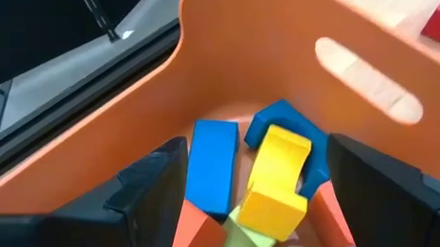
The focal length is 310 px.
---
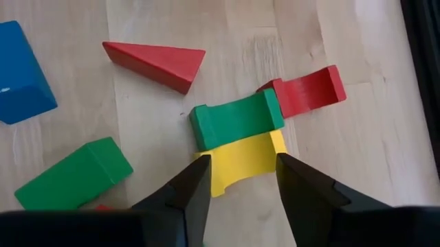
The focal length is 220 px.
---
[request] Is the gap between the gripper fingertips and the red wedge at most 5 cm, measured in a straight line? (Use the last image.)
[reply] no
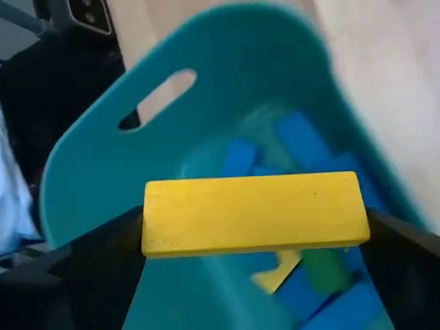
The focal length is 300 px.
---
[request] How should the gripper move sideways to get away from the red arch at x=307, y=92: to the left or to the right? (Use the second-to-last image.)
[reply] left
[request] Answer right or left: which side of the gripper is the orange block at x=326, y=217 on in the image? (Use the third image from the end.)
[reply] right
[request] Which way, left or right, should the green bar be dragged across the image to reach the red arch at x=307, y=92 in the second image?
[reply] right
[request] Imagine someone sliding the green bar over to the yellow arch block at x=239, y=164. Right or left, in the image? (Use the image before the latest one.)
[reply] right
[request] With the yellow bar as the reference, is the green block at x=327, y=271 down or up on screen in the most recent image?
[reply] down
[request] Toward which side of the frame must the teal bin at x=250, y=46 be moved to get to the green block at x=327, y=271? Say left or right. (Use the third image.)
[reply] right
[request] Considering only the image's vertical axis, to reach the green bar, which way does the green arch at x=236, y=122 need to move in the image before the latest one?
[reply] down
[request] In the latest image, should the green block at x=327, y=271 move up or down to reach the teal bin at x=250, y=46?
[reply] up
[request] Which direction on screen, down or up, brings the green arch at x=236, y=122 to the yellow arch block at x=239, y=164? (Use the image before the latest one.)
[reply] down
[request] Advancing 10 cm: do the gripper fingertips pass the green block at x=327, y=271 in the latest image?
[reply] yes
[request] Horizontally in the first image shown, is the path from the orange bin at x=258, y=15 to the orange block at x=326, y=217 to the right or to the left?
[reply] right
